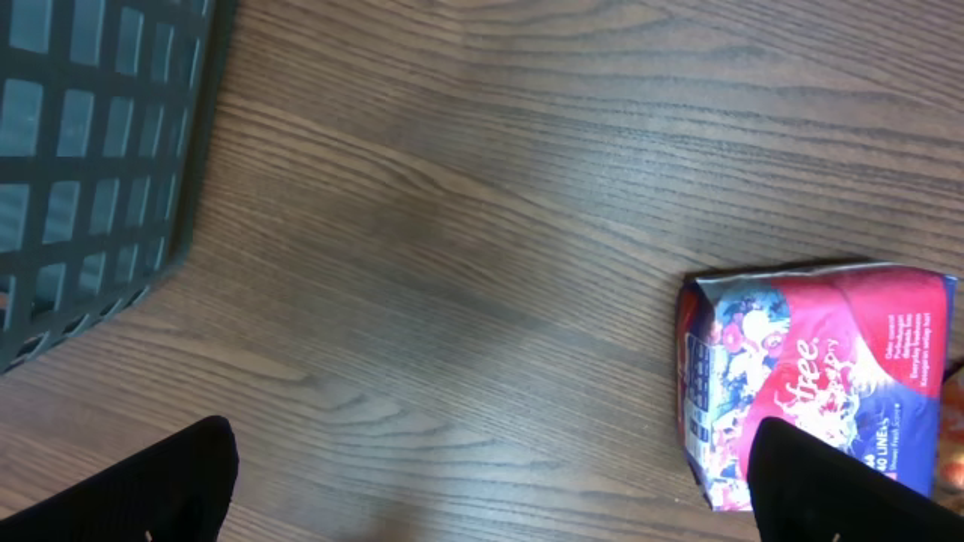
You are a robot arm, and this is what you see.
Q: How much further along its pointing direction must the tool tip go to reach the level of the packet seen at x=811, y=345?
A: ~13.6 cm.
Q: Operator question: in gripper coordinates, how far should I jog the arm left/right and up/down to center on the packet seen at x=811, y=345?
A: 16.8 cm to the right, 7.0 cm down.
